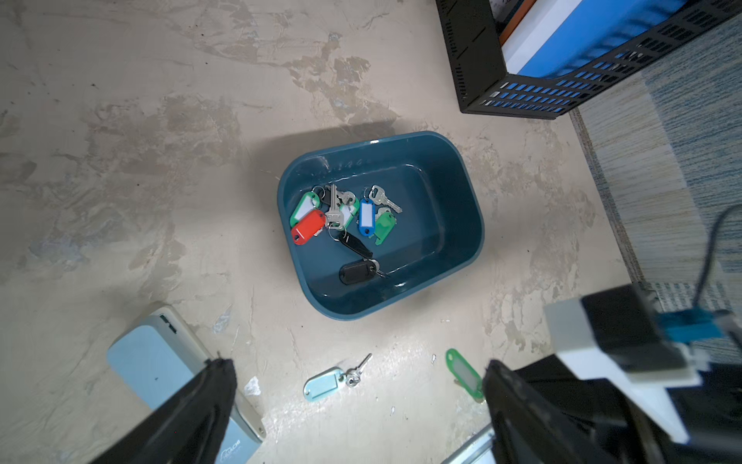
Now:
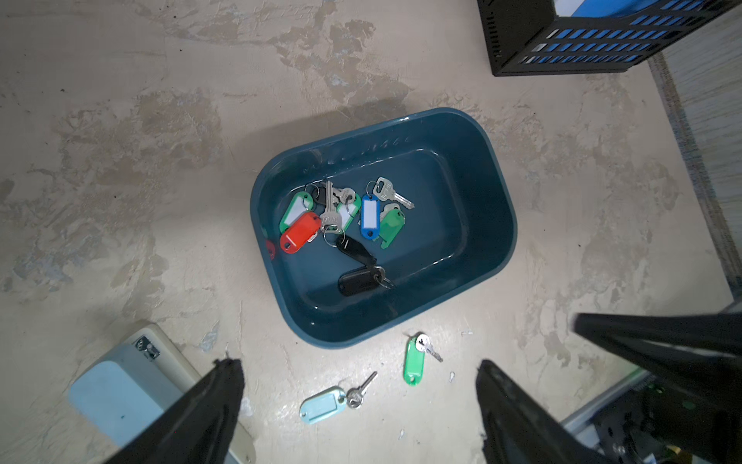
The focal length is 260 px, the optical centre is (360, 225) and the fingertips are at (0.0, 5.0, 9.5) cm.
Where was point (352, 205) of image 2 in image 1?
[352, 206]
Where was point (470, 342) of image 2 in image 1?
[447, 328]
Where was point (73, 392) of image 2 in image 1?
[111, 356]
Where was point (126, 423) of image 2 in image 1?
[159, 385]
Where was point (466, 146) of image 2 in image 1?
[444, 164]
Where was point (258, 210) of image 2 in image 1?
[283, 201]
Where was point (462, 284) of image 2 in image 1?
[441, 273]
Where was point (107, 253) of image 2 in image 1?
[127, 237]
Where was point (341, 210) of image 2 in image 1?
[343, 209]
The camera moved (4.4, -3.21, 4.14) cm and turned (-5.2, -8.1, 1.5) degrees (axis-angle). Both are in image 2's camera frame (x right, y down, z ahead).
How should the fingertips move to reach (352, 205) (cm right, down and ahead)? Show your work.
Match in image 1: (352, 206)
Lens distortion: small
With the camera's turn undone = (352, 206) rotated by (5.2, 8.1, -1.5) degrees = (388, 182)
Parallax in x = 388 - 352 = 36 px
Pixels from centre = 388 - 360 = 28 px
Depth = (focal length * move right - pixels from centre * move ahead) / parallax = (260 * 4.4 - 28 * 4.14) / 36 = (1144 - 115.92) / 36 = 1028.08 / 36 = 28.6 cm
Right of the camera ~ -0.8 cm
Down from the camera ~ -2.0 cm
Offset = (right, down, depth) - fingertips = (-0.8, -2.0, 28.6) - (0.0, 5.0, 9.5) = (-0.8, -7.0, 19.1) cm
Between the fingers? no
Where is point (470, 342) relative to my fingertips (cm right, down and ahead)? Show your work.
Match in image 1: (447, 328)
Lens distortion: small
With the camera's turn undone = (447, 328) rotated by (5.2, 8.1, -1.5) degrees = (489, 304)
Parallax in y = 304 - 342 = -38 px
Pixels from centre = 304 - 225 = 79 px
Depth = (focal length * move down - pixels from centre * move ahead) / parallax = (260 * (-3.21) - 79 * 4.14) / (-38) = (-834.6 - 327.06) / (-38) = -1161.66 / (-38) = 30.6 cm
Right of the camera ~ 13.0 cm
Down from the camera ~ 12.9 cm
Offset = (right, down, depth) - fingertips = (13.0, 12.9, 30.6) - (0.0, 5.0, 9.5) = (13.0, 7.9, 21.1) cm
Between the fingers? no
